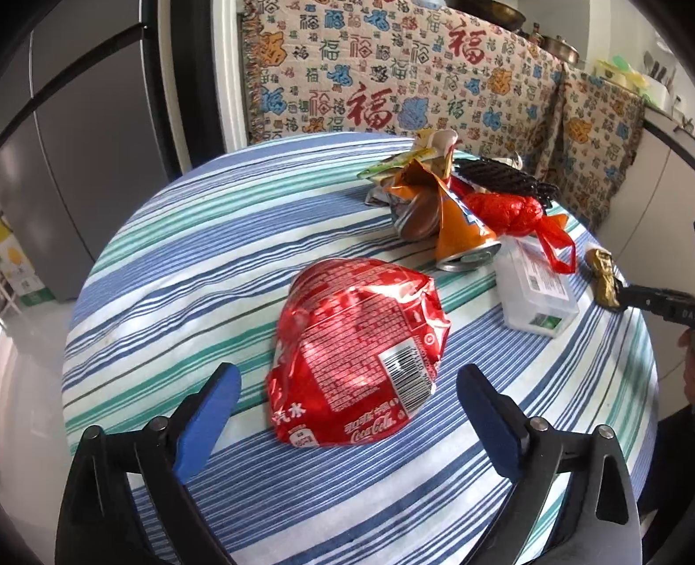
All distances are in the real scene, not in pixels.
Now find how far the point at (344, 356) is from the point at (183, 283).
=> Around 15.4 centimeters.
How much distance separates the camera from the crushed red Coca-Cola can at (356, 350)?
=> Around 10.8 centimeters.
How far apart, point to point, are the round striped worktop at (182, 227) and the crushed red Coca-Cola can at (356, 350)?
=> Around 23.2 centimeters.
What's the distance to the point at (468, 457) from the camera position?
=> Around 11.4 centimeters.
